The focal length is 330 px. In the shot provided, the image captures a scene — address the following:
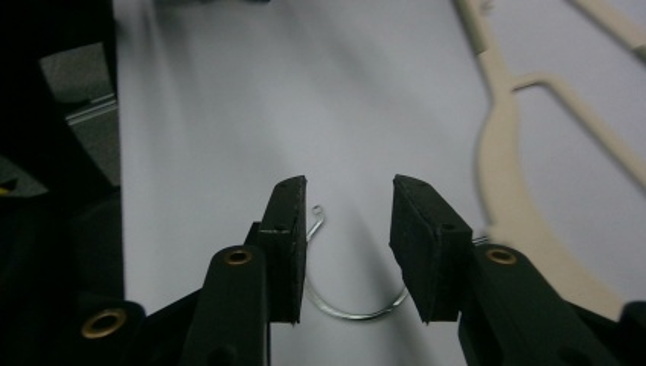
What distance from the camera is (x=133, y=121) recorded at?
199mm

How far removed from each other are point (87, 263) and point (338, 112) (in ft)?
0.76

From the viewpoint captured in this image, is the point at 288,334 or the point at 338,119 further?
the point at 338,119

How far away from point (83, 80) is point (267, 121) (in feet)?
4.45

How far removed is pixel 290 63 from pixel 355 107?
58 millimetres

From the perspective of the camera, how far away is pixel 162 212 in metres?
0.16

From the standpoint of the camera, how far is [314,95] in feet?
0.62

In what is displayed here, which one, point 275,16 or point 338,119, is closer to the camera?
point 338,119

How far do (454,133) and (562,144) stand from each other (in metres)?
0.05

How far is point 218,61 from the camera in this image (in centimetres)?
21.7

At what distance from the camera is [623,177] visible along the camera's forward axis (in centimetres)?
14.1

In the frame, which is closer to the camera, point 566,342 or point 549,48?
point 566,342

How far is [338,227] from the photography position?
0.14 meters

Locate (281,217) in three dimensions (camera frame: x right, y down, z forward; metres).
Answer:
(-0.010, 0.008, 0.078)

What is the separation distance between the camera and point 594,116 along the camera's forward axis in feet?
0.52

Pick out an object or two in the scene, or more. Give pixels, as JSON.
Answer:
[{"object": "thin wire hook", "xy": [355, 316]}]

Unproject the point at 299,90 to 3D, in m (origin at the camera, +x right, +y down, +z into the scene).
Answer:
(-0.013, -0.054, 0.194)

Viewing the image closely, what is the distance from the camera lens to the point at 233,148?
0.581 ft
